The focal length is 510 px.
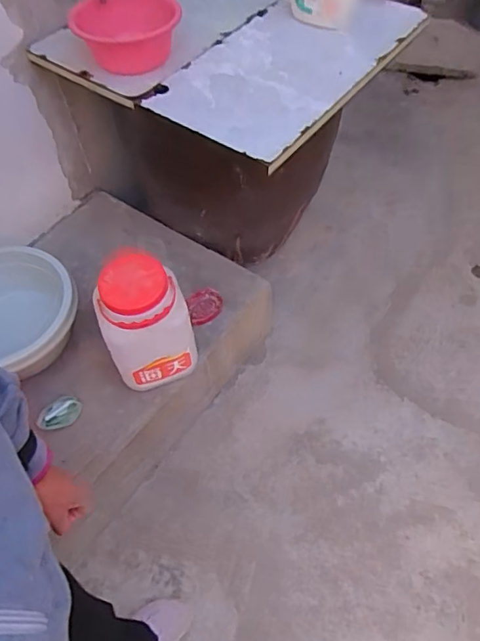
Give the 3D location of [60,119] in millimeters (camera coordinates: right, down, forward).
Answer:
(-480, -536, 1359)

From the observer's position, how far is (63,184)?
1.504 metres

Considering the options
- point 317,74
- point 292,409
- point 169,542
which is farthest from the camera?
point 292,409

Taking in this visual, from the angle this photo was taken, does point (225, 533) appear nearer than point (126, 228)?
Yes

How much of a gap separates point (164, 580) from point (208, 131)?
40.16 inches

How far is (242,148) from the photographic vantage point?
39.99 inches

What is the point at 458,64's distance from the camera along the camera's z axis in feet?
7.575

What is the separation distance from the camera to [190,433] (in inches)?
56.09

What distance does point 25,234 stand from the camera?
1514mm

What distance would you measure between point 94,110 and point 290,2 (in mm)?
560

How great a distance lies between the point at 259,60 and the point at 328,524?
1132mm

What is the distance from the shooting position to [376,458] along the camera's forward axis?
4.513ft

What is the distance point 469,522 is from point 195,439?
2.392 feet

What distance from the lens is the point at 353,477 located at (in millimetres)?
1343

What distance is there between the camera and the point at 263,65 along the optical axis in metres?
1.166

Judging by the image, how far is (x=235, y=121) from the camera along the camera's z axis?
1.046 metres

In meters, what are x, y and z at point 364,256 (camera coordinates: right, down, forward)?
(0.433, -0.222, 1.769)

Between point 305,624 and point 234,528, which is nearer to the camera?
point 305,624

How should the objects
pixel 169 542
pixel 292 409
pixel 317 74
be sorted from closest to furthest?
pixel 317 74 < pixel 169 542 < pixel 292 409

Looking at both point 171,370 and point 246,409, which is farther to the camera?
point 246,409

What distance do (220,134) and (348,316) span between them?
817mm

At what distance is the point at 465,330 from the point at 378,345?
0.284 m

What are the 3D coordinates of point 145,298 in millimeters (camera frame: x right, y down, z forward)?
(-196, -45, 1052)
